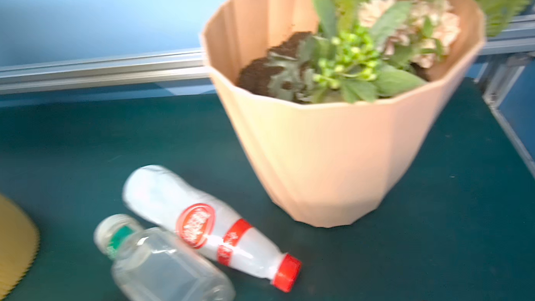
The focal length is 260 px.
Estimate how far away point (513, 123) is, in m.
0.386
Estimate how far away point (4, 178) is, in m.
0.399
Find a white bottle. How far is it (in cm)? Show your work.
Pixel: (159, 195)
Opposite edges: (129, 176), (295, 279)
Size in the image = √((295 − 129)² + (279 − 176)²) = 195 px
Physical size ≈ 20.2 cm
Distance = focal length × physical size / size in the image = 260 × 20.2 / 195 = 26.9 cm
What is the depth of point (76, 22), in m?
0.388
